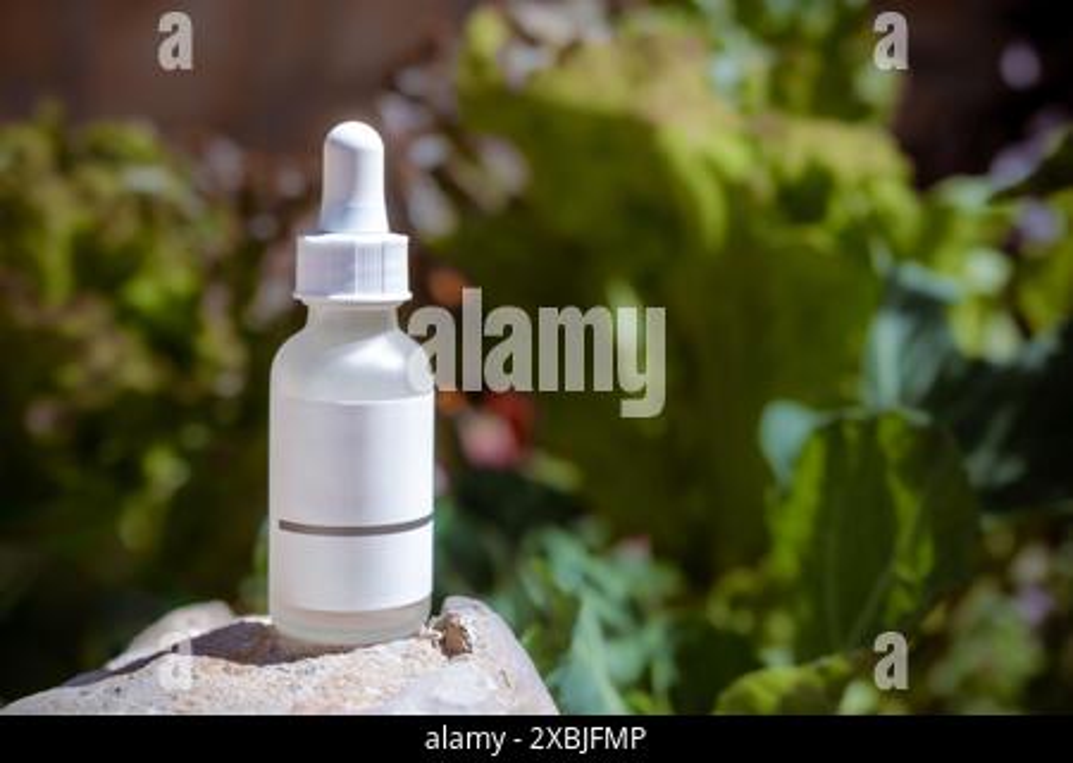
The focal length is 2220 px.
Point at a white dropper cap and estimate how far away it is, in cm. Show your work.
Pixel: (354, 227)
Edges: (354, 122), (354, 301)
Span in the image = 301 - 122 = 179 px
Physical span ≈ 3.7 cm
Depth = focal length · physical span / span in the image = 2220 · 3.7 / 179 = 45.9 cm
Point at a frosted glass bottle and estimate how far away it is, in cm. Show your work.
Pixel: (351, 427)
Edges: (346, 642), (351, 122)
Span in the image = √((351 - 346)² + (642 - 122)²) = 520 px
Physical span ≈ 10.9 cm
Depth = focal length · physical span / span in the image = 2220 · 10.9 / 520 = 46.5 cm
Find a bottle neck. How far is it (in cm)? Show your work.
Pixel: (351, 320)
Edges: (306, 320), (397, 320)
Span in the image = 397 - 306 = 91 px
Physical span ≈ 1.9 cm
Depth = focal length · physical span / span in the image = 2220 · 1.9 / 91 = 46.4 cm
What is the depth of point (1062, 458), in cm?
62.8
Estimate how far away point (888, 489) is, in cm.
56.1
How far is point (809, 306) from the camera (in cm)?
67.6
